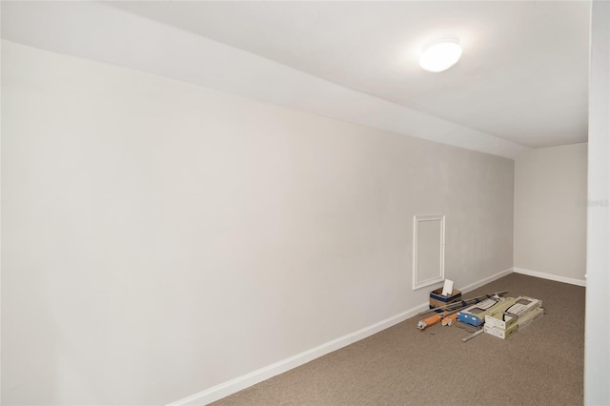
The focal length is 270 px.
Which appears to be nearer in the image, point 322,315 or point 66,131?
point 66,131

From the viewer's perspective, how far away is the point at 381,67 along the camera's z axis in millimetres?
1937

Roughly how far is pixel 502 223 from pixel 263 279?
183 inches

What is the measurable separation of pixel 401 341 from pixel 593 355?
2.17 metres

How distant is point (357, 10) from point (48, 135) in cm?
168

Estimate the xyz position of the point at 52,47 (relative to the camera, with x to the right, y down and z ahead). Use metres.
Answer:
(-1.27, -0.78, 1.38)

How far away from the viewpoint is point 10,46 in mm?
1305

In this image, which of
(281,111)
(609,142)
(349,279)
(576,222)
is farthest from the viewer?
(576,222)

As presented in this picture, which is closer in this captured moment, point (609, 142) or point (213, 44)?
point (609, 142)

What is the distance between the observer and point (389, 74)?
6.73ft

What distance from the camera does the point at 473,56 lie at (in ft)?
5.83

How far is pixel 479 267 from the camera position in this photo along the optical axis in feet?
14.0

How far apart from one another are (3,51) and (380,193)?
2.78 meters

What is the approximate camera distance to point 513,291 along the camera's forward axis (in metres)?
4.05

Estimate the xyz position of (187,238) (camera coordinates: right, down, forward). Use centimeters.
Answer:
(-76, 23, 178)

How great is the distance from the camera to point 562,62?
6.07 feet

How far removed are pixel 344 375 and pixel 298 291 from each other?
0.73 m

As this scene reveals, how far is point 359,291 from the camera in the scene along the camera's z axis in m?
2.69

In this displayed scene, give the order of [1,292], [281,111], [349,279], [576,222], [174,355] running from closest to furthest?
[1,292] < [174,355] < [281,111] < [349,279] < [576,222]

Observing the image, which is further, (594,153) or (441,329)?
(441,329)

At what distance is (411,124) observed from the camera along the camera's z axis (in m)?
3.00

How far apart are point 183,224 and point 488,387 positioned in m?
2.48

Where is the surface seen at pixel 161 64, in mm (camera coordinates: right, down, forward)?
(-849, -820, 1622)
